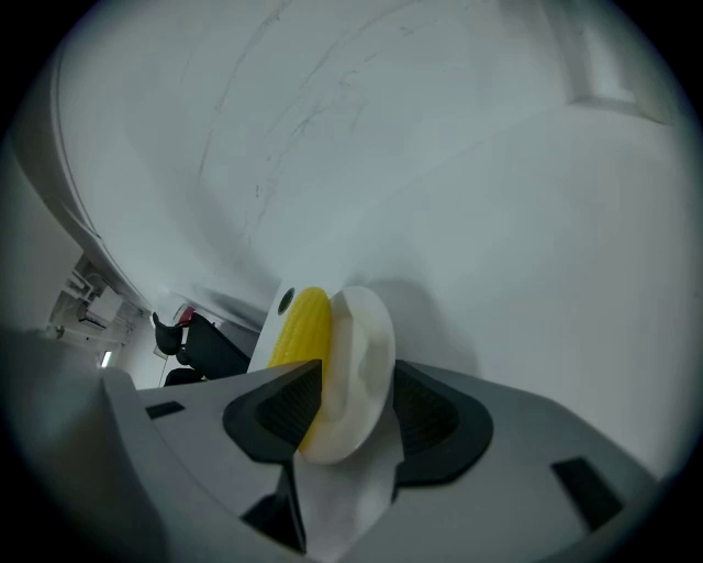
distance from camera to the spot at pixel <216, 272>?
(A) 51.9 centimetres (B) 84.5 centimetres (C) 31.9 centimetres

A

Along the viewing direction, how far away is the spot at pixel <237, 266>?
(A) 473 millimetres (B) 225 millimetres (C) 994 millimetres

A

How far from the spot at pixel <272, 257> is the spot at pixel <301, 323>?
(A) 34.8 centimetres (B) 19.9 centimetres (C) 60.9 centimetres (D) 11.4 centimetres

A

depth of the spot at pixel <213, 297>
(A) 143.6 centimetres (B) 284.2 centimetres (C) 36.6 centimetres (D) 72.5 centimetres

D

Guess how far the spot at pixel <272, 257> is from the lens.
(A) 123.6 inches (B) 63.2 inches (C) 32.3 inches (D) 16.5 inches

D

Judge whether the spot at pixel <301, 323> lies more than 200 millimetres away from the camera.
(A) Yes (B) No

B

